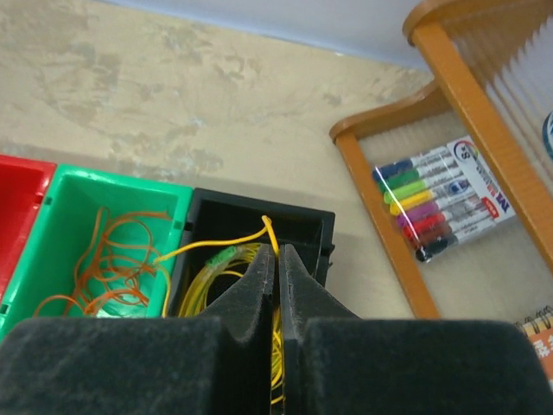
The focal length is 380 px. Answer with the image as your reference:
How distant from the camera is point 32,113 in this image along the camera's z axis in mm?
433

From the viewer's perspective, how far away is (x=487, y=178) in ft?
1.21

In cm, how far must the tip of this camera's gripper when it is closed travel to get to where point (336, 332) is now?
11.7

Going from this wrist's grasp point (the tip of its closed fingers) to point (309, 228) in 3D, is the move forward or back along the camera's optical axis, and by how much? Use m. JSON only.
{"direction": "forward", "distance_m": 0.178}

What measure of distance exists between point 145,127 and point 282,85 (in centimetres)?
16.7

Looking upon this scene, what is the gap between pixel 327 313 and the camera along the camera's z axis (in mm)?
80

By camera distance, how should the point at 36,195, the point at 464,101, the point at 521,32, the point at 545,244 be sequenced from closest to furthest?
the point at 545,244
the point at 464,101
the point at 521,32
the point at 36,195

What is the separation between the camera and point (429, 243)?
0.34 meters

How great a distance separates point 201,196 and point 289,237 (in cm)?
9.9

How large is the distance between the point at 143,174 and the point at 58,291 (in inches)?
5.62

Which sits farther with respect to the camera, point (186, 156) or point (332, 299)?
point (186, 156)

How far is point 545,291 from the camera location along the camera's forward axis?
1.155 ft

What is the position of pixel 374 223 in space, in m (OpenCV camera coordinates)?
(0.096, 0.016, 0.368)

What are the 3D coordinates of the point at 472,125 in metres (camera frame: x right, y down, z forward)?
(0.130, -0.054, 0.248)

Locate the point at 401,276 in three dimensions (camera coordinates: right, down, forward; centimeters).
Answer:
(11.7, 6.4, 34.8)

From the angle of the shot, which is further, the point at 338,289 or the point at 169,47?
the point at 169,47

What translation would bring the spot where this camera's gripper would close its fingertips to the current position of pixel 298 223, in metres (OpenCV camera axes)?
(0.019, -0.004, 0.173)

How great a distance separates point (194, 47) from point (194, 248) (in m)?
0.28

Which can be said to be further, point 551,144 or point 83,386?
point 551,144

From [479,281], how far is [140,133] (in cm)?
39.0

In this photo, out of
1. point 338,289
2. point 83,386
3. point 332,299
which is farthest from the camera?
point 338,289

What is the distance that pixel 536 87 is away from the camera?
268 mm

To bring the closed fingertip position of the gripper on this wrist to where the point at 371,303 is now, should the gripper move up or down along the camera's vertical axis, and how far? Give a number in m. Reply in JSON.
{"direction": "down", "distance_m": 0.075}

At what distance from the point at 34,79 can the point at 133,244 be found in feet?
0.82

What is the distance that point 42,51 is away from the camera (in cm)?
46.4

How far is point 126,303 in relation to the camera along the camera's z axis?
0.35 metres

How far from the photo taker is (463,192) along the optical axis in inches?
14.37
